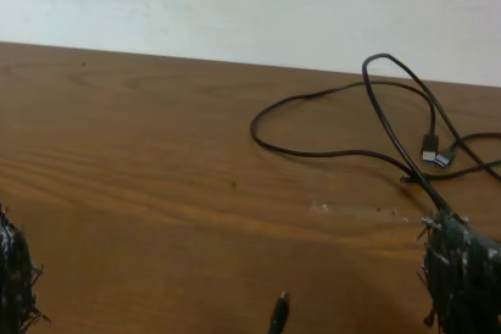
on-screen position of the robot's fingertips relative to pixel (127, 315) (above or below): Above.
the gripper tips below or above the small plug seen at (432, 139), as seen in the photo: Below.
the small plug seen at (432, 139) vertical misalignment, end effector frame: Down: 14 centimetres.
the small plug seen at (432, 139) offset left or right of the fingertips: Right: 24 centimetres.
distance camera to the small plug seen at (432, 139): 44 centimetres.
